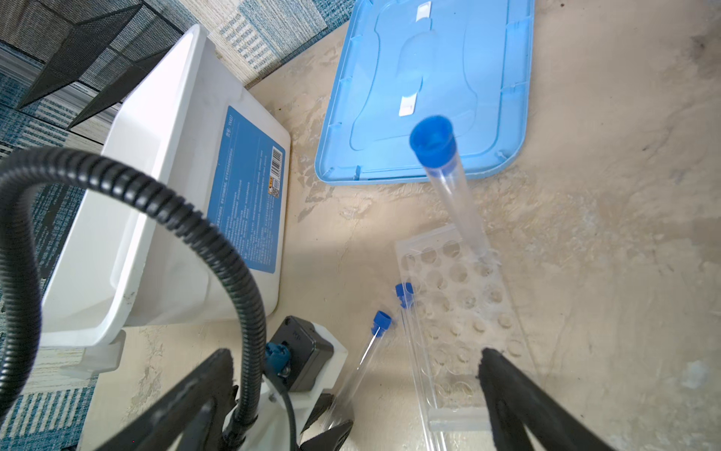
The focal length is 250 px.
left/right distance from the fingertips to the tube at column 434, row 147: Right 3.0 cm.
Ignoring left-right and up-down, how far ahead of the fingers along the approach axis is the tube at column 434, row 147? 3.5 cm.
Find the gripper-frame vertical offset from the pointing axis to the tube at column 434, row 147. Up 6.8 cm.
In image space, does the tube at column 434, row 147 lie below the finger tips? No.
